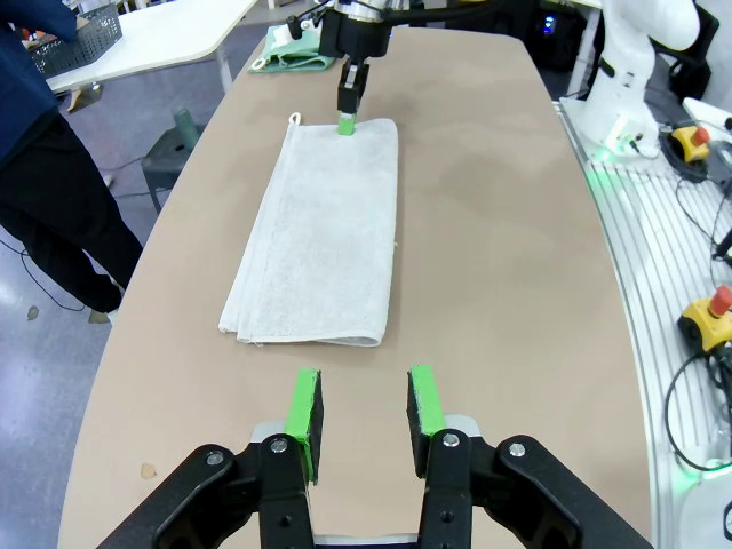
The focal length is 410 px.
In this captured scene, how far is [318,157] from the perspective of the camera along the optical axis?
569 mm

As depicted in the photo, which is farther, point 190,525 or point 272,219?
point 272,219

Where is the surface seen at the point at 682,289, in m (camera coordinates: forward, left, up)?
(0.584, -0.565, -0.013)

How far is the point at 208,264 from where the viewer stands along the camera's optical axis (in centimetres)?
47.4

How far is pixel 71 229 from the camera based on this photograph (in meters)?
0.890

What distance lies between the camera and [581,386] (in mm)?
372

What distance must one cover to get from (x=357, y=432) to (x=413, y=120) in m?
0.469

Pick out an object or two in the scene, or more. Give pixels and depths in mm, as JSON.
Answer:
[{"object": "cream towel", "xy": [326, 219], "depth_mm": 503}, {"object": "basket", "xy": [86, 28], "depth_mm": 886}]

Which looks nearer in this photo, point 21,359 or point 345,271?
point 345,271

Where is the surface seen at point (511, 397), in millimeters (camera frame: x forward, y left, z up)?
(372, -142, -111)

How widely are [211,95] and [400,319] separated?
97.57 inches

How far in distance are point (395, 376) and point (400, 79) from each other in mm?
545

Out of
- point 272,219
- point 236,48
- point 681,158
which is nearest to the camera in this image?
point 272,219

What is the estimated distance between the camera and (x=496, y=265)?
0.456 meters

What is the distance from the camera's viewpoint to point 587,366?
38.3 centimetres

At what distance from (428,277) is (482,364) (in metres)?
0.113

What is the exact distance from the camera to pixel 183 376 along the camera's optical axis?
0.395 metres

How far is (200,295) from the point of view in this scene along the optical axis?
450 mm
